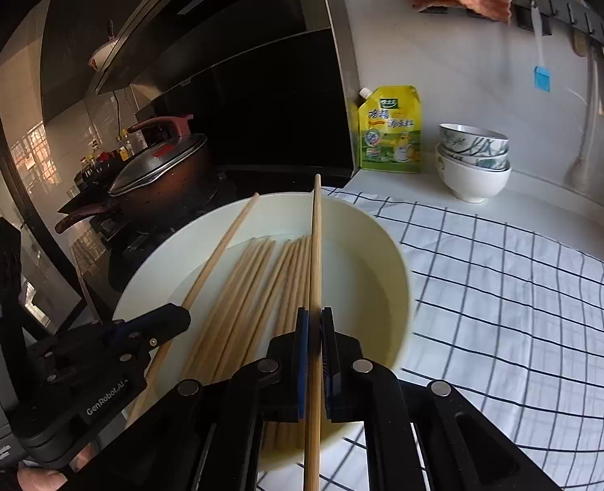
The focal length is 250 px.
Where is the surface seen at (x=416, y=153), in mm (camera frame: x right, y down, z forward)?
(217, -179, 425)

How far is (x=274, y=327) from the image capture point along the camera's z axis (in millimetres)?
226

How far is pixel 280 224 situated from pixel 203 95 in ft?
1.610

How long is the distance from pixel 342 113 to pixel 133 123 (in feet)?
3.059

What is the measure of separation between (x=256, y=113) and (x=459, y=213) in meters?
0.456

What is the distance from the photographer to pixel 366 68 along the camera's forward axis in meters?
0.390

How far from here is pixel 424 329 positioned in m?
0.215

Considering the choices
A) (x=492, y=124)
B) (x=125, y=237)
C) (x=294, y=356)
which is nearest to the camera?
(x=294, y=356)

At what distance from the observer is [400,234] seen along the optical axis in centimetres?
31.7

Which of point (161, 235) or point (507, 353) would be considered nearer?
point (507, 353)

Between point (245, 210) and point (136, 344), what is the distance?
0.719 feet

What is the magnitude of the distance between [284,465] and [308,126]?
511 millimetres

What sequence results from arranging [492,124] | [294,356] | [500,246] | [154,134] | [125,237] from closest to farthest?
[294,356]
[500,246]
[492,124]
[125,237]
[154,134]

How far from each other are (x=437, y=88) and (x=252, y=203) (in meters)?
0.388

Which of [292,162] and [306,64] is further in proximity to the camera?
[292,162]

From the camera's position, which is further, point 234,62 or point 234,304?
point 234,62

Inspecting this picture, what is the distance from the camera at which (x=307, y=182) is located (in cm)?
49.4

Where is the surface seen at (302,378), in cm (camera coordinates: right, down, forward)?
(0.0, 4.3, 7.4)

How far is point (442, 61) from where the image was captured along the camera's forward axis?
301mm

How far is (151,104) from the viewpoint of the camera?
674 mm

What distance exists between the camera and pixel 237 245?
336 mm

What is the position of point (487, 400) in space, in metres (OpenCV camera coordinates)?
(0.160, 0.133, 0.140)

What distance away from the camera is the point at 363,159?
488mm
